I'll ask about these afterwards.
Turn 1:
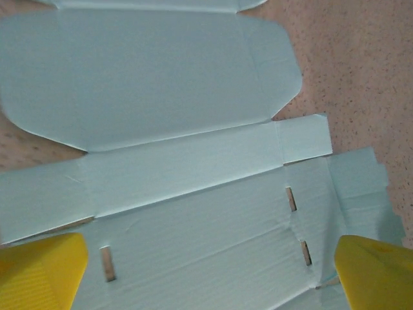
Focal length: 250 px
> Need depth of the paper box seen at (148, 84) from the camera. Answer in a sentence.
It's roughly 18.1 cm from the lens.
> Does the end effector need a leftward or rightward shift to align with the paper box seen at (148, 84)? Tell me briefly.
Left!
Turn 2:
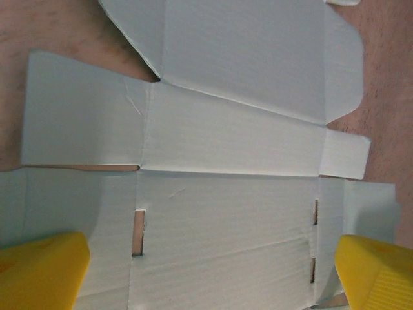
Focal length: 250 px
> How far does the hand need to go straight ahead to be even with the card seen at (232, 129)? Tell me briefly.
6.8 cm in the pointing direction.
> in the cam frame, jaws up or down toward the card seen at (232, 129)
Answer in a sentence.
The gripper should go up.
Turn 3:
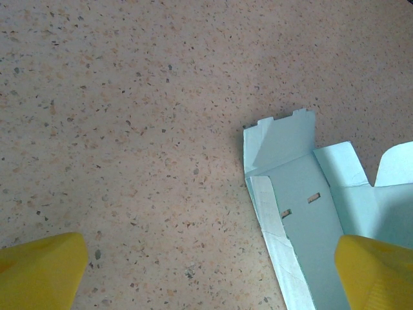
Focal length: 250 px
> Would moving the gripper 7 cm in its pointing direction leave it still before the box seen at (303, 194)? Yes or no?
Yes
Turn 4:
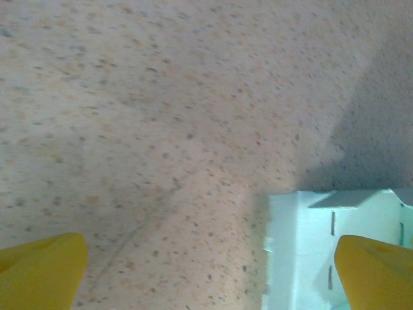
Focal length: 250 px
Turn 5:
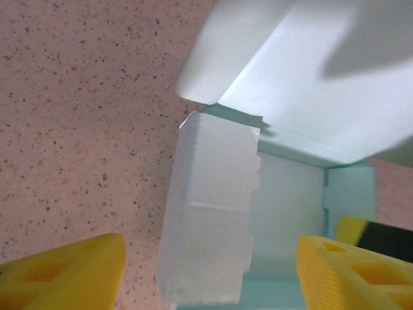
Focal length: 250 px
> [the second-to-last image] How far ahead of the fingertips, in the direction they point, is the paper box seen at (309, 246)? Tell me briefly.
Looks like 7.8 cm.
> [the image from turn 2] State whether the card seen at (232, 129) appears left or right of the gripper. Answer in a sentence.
I'm going with right.
